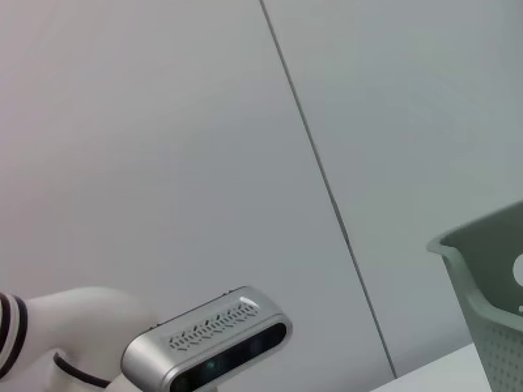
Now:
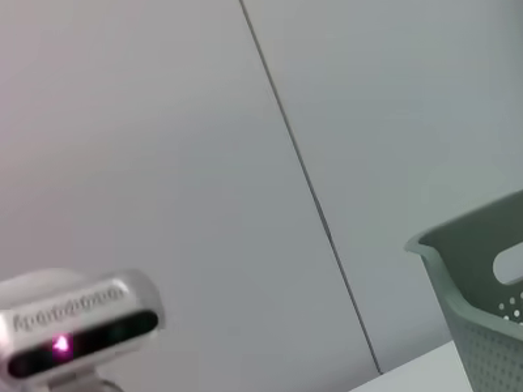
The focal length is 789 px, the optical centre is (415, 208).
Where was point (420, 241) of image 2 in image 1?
[441, 241]
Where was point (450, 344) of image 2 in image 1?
[469, 346]
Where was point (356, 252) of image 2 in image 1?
[373, 255]
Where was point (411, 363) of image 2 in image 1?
[426, 367]
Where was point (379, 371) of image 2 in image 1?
[395, 374]
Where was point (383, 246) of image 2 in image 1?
[400, 249]
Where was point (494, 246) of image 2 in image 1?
[515, 248]
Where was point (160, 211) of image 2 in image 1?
[180, 211]
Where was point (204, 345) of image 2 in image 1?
hidden
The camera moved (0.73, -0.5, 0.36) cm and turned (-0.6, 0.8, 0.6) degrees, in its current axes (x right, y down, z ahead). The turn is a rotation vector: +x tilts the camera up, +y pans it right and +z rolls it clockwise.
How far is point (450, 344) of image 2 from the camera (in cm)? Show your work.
Match in image 1: (469, 346)
Lens distortion: small
Corrected for the turn = (469, 346) rotated by (0.6, -0.8, -0.6) degrees = (459, 337)
Shift in x = 459 − 450 = 9 px, too small to triangulate
Depth by eye ≈ 92.6 cm
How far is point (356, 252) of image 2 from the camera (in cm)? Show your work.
Match in image 1: (373, 255)
Lens distortion: small
Corrected for the turn = (373, 255) rotated by (0.6, -0.8, -0.6) degrees = (362, 247)
Shift in x = 362 − 356 = 6 px, too small to triangulate
Depth by eye ≈ 92.7 cm
